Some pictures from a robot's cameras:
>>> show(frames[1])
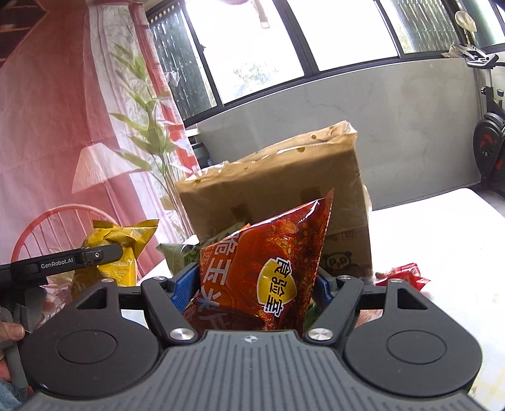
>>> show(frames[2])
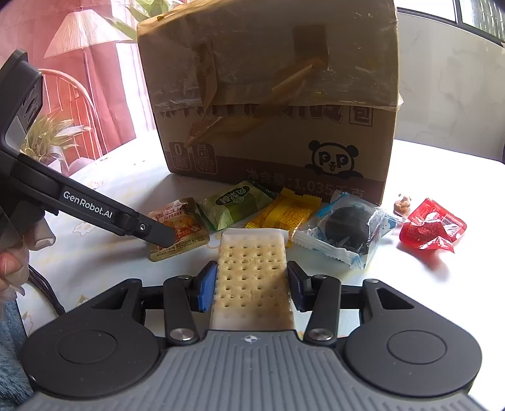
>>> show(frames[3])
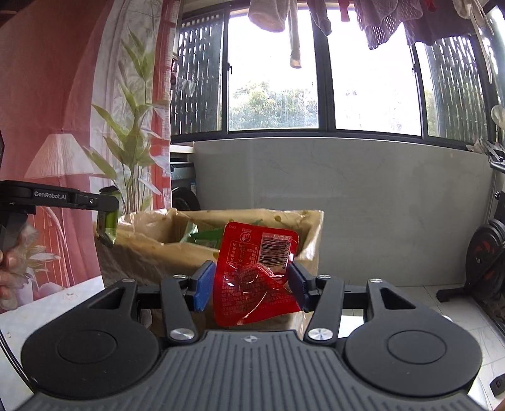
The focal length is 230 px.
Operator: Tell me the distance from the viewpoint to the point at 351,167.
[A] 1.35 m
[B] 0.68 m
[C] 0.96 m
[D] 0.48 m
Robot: [A] 1.35 m
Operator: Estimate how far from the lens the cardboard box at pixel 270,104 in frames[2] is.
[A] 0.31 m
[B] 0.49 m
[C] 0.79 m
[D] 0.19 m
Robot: [D] 0.19 m
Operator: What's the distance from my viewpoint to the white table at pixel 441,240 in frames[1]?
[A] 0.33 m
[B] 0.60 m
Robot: [A] 0.33 m
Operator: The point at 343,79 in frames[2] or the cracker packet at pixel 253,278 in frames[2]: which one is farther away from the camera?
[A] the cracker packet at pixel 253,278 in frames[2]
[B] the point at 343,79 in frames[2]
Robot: [B] the point at 343,79 in frames[2]
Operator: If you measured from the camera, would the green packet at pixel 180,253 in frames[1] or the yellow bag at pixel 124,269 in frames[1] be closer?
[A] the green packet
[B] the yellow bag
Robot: [B] the yellow bag
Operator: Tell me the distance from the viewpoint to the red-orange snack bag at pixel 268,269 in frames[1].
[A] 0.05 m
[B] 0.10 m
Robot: [B] 0.10 m
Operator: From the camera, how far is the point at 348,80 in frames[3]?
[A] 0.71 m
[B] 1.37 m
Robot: [B] 1.37 m
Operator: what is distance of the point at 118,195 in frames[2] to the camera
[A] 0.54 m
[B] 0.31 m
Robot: [B] 0.31 m
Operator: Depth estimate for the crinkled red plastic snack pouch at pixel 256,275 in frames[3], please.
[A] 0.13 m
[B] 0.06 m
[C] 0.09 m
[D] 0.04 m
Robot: [A] 0.13 m
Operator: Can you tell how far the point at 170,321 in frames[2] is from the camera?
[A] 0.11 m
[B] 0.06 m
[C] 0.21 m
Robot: [B] 0.06 m
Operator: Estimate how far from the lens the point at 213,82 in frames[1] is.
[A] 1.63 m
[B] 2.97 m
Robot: [A] 1.63 m
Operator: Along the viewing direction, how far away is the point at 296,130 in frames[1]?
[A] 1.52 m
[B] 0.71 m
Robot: [A] 1.52 m
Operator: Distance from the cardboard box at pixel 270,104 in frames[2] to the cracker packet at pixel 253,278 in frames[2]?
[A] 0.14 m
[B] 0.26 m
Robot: [A] 0.14 m
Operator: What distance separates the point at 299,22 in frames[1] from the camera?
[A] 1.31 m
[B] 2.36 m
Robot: [A] 1.31 m
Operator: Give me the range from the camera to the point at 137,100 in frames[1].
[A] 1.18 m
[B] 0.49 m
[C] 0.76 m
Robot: [C] 0.76 m
